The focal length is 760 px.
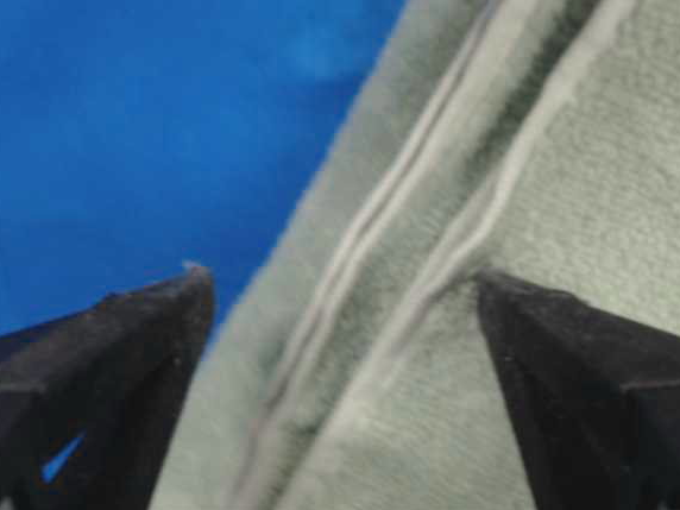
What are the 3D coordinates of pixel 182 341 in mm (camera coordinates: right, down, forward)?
(-30, 17, 145)

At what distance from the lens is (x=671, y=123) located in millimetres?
164

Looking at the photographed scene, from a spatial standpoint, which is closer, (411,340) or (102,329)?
(102,329)

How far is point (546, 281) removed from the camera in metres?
0.18

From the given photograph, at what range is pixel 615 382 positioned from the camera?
0.10 metres

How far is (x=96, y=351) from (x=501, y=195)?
0.10 m

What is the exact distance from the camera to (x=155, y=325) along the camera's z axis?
0.424 ft

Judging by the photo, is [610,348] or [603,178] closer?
[610,348]

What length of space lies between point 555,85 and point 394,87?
4.2 cm

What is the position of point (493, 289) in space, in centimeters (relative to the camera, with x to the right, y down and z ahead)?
(3.0, 0.7, 14.9)

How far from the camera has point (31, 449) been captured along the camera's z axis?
91 millimetres

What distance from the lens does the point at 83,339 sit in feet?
0.37

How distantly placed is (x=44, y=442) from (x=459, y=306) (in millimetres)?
117

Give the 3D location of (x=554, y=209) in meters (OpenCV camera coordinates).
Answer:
(0.050, -0.010, 0.176)

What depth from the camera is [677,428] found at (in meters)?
0.09

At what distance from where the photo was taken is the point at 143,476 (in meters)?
0.13

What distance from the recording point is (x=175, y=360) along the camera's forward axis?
0.14 m

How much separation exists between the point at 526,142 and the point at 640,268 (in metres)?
0.04

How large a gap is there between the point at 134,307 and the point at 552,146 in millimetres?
101

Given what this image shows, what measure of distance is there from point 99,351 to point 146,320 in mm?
18

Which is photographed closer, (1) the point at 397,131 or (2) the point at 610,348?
(2) the point at 610,348
